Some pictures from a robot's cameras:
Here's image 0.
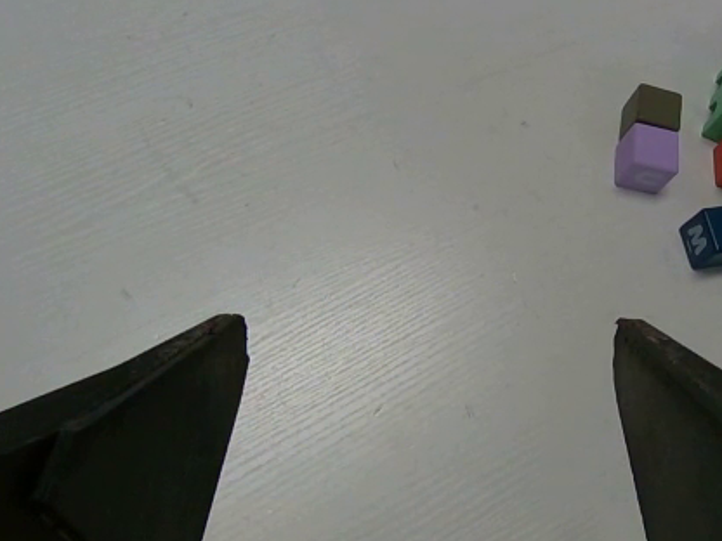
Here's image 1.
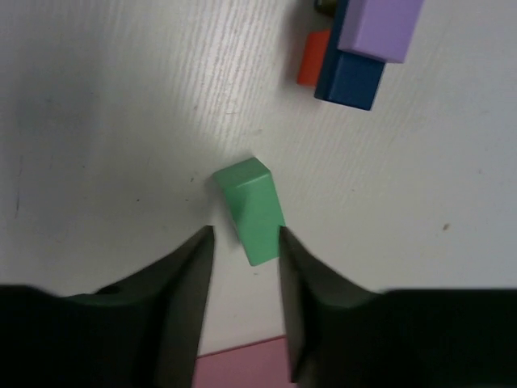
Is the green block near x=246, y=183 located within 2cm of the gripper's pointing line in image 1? yes
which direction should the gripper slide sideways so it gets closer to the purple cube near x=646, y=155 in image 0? right
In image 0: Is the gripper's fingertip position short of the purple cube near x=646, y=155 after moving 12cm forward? yes
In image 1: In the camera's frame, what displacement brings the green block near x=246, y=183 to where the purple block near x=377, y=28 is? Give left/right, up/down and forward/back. right: 5.8cm, up: 6.5cm, back: 4.4cm
